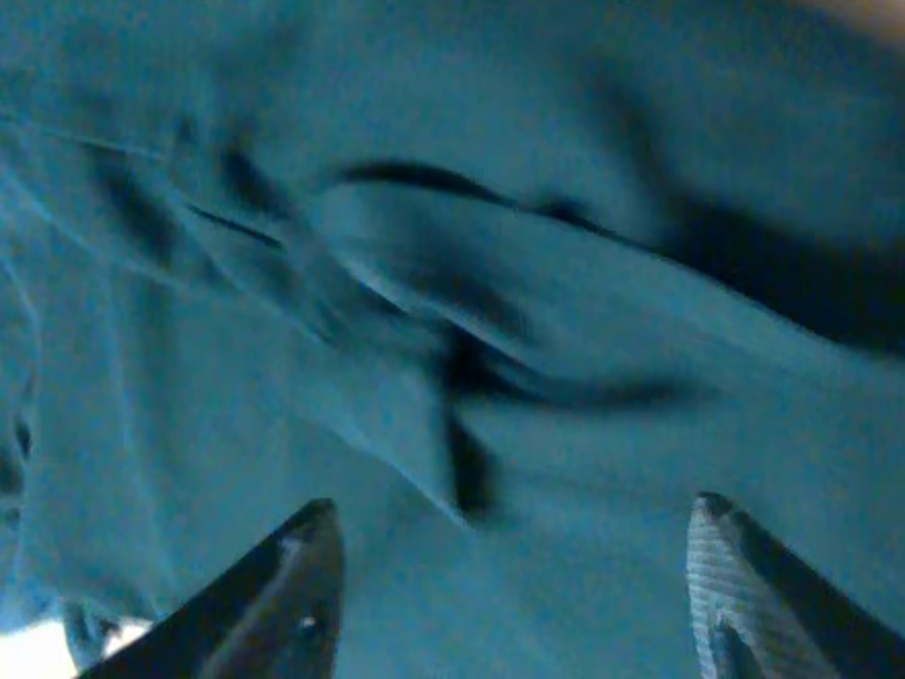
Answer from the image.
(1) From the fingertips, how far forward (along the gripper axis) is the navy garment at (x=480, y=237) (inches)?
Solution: 4
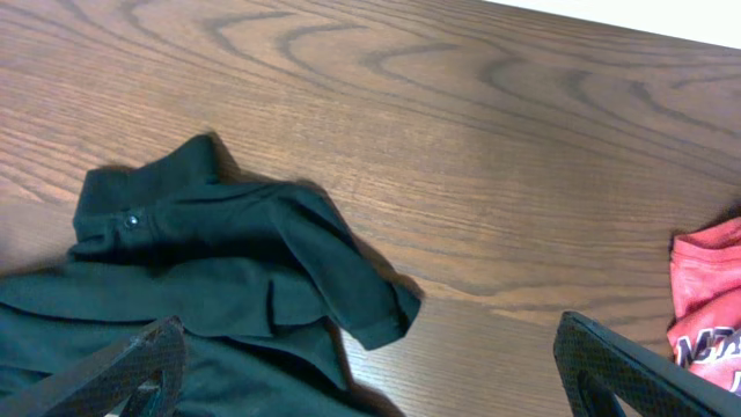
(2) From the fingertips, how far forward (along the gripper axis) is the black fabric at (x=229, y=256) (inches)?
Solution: 10
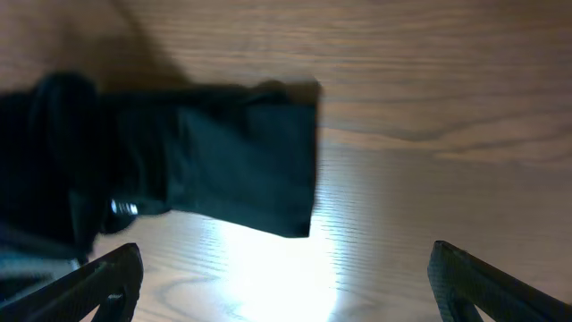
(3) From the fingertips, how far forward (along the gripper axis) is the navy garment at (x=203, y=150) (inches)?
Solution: 8
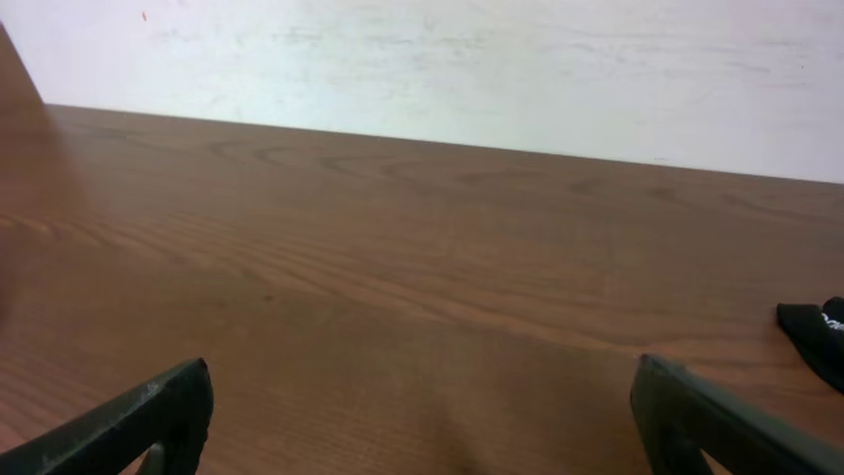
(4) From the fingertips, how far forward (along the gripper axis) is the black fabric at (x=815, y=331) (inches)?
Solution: 7
